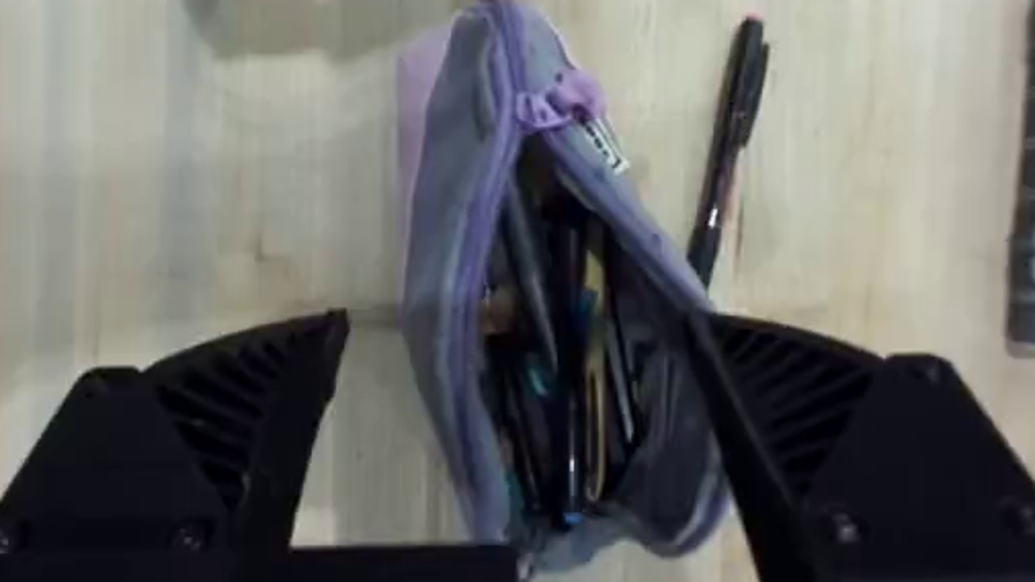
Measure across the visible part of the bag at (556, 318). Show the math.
Physical size: about 21.0 cm
Endpoints: (517, 3), (587, 560)
Size in the image = sqrt((587 - 517)^2 + (560 - 3)^2) = 561 px
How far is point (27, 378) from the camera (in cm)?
30.4
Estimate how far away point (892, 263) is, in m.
0.351
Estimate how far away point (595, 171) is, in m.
0.240
